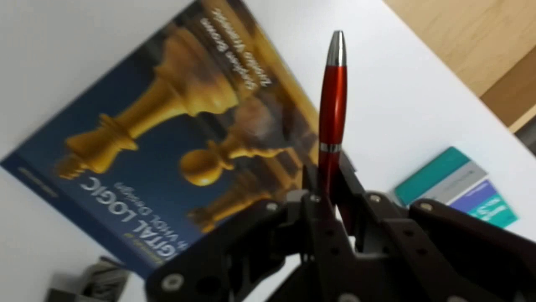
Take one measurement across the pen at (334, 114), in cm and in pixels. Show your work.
Real span ≈ 1.3 cm
Edges: (319, 113), (345, 115)
Span in the image = √((345 - 319)² + (115 - 113)²) = 26 px
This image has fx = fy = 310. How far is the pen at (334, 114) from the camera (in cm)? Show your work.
Depth = focal length · real span / span in the image = 310 · 1.3 / 26 = 15.5 cm
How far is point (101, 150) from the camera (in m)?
0.245
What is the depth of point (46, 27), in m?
0.247
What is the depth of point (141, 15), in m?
0.244
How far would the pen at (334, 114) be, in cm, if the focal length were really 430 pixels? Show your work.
Depth = focal length · real span / span in the image = 430 · 1.3 / 26 = 21.5 cm
